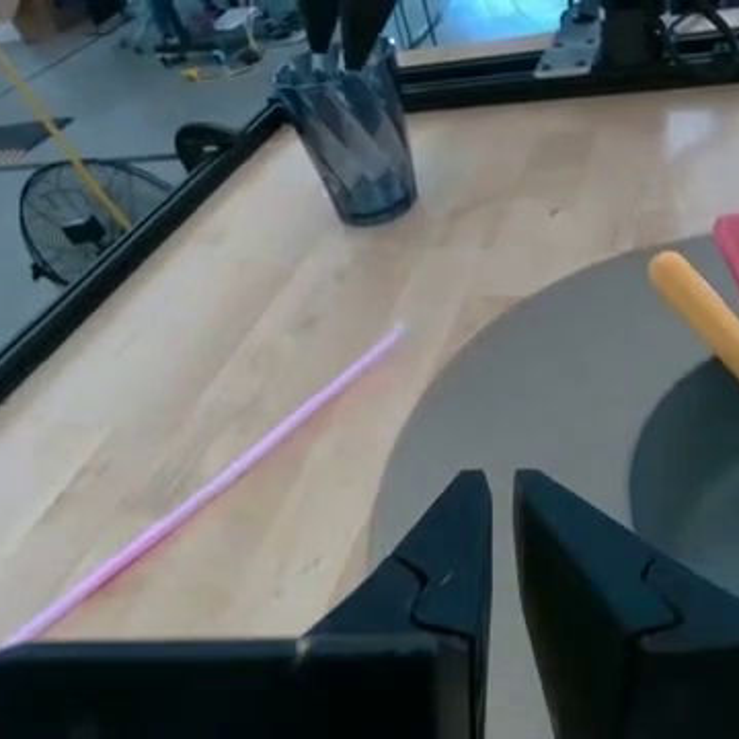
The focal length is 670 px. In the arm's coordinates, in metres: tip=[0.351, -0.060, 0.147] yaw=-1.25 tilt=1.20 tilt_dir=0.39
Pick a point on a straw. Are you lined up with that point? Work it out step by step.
Straw: pixel (142, 545)
Spot straight below the gripper: below the image
Offset right in the image ≈ -0.186 m
Offset up in the image ≈ 0.123 m
Image right, in the arm's axes = (cos(yaw), sin(yaw)) = (cos(-1.25), sin(-1.25)) = (0.315, -0.949)
Image up, in the arm's axes = (-sin(yaw), cos(yaw)) = (0.949, 0.315)
Move = offset right × image right + offset up × image up = -0.186 × (0.315, -0.949) + 0.123 × (0.949, 0.315) = (0.058, 0.215) m
Goal = tip + move = (0.351, -0.060) + (0.058, 0.215) = (0.409, 0.155) m
Distance to move = √(0.058² + 0.215²) = 0.223 m
Lined up (within 0.02 m)? 0.223 ≥ 0.02, so no
